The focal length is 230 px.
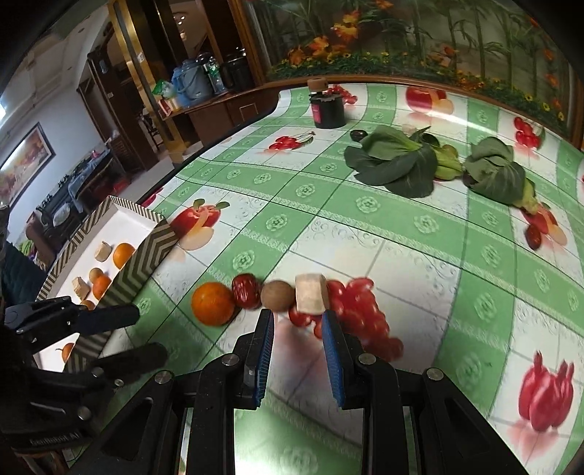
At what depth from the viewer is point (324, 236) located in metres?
0.188

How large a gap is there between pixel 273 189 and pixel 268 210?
3.5 cm

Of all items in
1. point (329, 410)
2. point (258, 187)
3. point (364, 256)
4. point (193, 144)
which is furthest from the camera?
point (193, 144)

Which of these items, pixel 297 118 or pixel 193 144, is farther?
pixel 193 144

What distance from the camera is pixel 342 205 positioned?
0.208 metres

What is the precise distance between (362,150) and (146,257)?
277 mm

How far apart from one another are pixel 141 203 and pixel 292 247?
310 mm

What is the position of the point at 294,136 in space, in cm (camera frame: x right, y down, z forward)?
(0.1, -20.6, 33.9)

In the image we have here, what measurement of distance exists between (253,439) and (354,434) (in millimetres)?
61

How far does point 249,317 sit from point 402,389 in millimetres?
118

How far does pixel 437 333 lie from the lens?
0.119m

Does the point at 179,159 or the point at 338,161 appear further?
the point at 179,159

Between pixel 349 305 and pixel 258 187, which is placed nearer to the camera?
pixel 349 305

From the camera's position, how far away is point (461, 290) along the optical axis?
0.426 ft

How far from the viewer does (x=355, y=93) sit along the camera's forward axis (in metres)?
0.345

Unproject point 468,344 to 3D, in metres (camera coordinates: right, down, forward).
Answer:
(0.115, 0.055, 0.107)

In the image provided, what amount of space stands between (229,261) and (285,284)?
7.4 cm

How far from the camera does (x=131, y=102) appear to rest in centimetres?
230.1

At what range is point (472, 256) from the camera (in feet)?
0.467

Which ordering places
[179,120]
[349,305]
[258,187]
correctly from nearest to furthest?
[349,305], [258,187], [179,120]

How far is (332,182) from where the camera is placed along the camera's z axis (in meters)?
0.233

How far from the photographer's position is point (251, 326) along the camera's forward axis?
0.503ft

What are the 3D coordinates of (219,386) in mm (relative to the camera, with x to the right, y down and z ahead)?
(-24, 42, 63)
